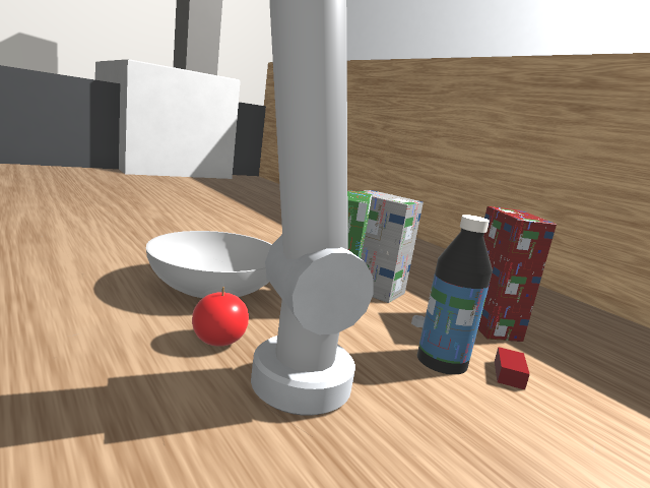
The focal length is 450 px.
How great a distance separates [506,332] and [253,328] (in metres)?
0.358

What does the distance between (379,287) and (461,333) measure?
22.2cm

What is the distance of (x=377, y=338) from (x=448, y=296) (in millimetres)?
128

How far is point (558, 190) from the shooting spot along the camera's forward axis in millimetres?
899

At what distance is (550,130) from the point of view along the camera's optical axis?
0.905m

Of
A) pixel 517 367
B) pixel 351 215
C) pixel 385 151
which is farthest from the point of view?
pixel 385 151

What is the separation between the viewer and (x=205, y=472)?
34.0 cm

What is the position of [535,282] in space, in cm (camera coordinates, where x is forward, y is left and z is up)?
(62.6, -29.3, -5.3)

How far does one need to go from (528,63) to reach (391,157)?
42.7 centimetres

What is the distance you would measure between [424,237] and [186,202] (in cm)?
64.2

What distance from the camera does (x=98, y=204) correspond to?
106.2 cm

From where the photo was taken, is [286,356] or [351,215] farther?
[351,215]

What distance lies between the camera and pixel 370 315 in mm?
665

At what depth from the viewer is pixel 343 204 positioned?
397 mm

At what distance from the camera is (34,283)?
2.003ft

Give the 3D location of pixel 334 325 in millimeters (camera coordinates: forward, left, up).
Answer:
(408, -9, -74)

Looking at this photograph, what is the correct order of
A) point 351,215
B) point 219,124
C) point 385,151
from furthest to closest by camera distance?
point 219,124
point 385,151
point 351,215

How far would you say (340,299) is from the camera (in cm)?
40.2

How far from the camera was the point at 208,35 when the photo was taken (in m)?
1.999

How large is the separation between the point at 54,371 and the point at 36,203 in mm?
709

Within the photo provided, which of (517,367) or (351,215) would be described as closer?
(517,367)

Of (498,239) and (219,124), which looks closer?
(498,239)

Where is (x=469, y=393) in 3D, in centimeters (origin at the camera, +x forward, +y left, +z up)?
(49.8, -16.0, -16.5)
